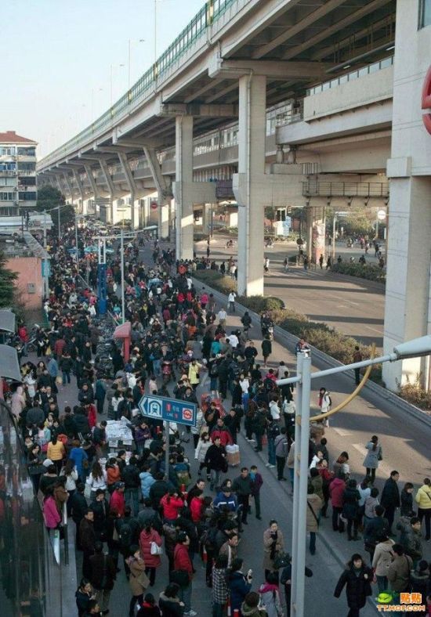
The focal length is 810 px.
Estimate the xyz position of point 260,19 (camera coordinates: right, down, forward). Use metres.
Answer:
(1.52, -9.80, 27.56)

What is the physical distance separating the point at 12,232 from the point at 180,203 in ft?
46.6

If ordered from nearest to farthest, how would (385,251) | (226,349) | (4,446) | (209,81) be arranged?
1. (4,446)
2. (226,349)
3. (209,81)
4. (385,251)

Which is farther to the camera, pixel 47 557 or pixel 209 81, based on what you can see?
pixel 209 81

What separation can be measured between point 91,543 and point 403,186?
44.4 ft

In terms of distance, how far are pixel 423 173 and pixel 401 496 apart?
1004 cm

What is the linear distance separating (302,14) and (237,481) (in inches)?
750

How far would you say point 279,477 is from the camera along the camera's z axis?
587 inches

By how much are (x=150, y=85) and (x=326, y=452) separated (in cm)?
4028

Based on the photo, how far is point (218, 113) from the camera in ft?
164

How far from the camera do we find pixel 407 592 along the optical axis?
973cm

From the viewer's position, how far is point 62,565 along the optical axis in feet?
36.4

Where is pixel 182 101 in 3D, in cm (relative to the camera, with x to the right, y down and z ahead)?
(-200, -1244, 4891)

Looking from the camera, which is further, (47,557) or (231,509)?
(231,509)

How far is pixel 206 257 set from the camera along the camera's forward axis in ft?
208

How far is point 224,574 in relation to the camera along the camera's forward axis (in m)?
9.56

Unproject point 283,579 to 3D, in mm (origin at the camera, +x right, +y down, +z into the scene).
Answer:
(812, 3243, 9758)

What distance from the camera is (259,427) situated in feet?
53.2

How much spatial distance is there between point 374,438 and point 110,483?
462 cm

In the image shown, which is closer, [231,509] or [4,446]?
[4,446]

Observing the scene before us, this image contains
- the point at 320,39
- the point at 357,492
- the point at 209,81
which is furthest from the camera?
the point at 209,81

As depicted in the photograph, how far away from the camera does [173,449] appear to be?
44.3 ft

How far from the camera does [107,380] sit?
21656 mm
